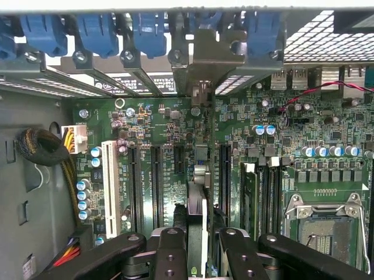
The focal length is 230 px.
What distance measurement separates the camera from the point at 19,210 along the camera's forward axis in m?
0.15

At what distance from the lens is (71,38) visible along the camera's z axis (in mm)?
92

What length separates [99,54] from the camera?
0.09m

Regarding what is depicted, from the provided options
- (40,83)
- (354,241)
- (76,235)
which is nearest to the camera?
(40,83)

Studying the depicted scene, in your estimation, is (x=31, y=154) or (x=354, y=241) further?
(x=354, y=241)

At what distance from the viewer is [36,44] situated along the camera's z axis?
8.5 cm

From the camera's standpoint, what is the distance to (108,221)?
201 millimetres

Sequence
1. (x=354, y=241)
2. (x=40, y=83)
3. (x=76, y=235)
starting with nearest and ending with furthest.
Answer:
(x=40, y=83), (x=76, y=235), (x=354, y=241)

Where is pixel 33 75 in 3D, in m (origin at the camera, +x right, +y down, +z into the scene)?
(-0.068, -0.030, 0.102)

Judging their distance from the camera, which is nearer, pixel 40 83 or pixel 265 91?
pixel 40 83

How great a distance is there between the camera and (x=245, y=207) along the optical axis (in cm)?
20.5

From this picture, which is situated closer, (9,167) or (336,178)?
(9,167)

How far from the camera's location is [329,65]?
171 mm

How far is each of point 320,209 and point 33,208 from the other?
0.24m

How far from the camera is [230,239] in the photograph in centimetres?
10.1

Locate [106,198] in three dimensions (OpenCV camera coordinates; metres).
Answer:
(-0.070, 0.049, 0.200)

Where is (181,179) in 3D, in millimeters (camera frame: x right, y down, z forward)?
(-5, 34, 211)

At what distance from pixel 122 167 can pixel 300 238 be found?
180mm

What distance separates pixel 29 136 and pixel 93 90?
0.05 metres

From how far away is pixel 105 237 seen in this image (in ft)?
0.69

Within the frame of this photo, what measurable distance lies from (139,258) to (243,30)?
10.0 cm

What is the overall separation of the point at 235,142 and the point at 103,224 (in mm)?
143

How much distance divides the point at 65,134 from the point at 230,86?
0.13 meters
